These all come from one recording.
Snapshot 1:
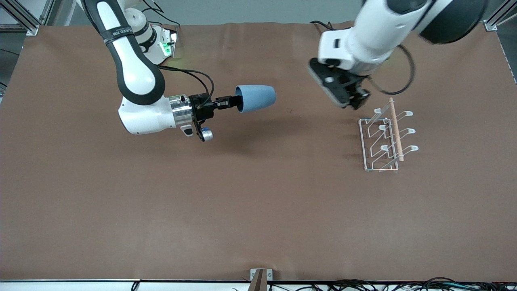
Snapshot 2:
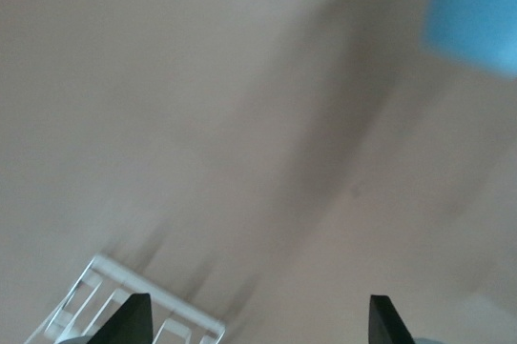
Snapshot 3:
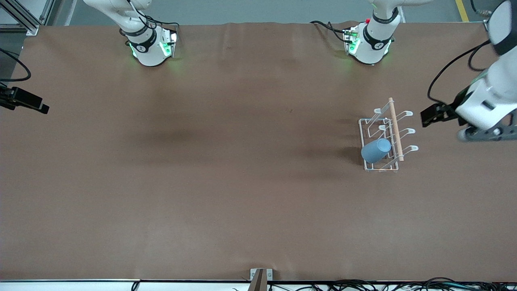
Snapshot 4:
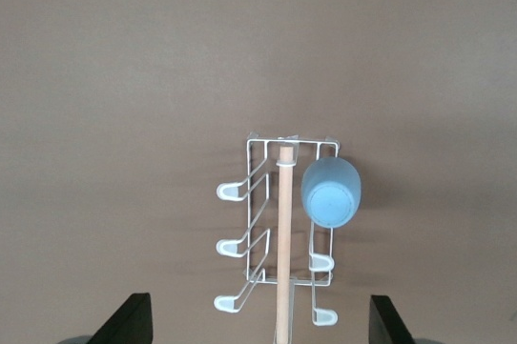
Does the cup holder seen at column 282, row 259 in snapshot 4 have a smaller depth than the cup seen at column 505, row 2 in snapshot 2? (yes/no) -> No
